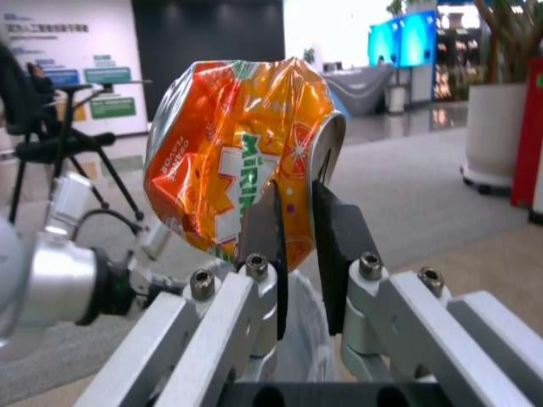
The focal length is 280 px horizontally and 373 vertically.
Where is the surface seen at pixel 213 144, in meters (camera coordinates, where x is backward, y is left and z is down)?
(-0.146, 0.032, -0.024)

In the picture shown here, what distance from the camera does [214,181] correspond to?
0.143 m

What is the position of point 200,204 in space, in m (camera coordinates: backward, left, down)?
(-0.141, 0.038, 0.000)

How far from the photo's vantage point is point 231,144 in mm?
145

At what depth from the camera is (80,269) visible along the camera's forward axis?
0.991 feet

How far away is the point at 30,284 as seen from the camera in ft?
0.882

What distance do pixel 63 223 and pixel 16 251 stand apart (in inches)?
1.73

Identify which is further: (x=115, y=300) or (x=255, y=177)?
(x=115, y=300)

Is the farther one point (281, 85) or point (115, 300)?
point (115, 300)

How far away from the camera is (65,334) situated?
2.946 feet

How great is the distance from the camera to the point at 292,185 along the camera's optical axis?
0.129 metres

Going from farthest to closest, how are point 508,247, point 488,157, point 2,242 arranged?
point 488,157
point 508,247
point 2,242

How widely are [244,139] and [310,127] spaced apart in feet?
0.116

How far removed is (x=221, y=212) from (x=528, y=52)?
2440 millimetres

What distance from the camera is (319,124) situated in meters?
0.131

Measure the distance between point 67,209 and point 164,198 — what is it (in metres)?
0.234

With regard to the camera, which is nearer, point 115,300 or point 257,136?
point 257,136

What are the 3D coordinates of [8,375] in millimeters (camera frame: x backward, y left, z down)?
(-779, 758, 365)

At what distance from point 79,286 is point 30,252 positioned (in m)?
0.052

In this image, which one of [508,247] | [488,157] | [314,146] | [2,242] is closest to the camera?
[314,146]

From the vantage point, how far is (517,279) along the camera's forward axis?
0.996 metres

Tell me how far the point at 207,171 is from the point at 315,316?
260mm

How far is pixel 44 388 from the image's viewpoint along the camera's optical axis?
0.734m
